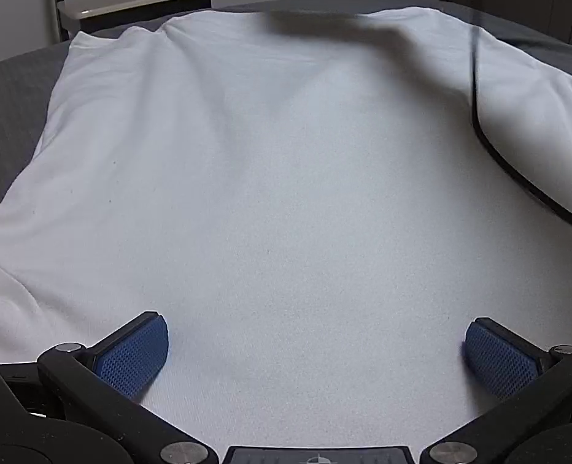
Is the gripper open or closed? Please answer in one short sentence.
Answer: The gripper is open.
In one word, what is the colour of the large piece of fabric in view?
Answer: White
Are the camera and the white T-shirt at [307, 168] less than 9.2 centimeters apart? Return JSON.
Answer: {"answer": false}
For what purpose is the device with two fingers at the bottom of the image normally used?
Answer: Grasping and holding objects
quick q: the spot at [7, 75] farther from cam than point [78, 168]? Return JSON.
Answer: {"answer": true}
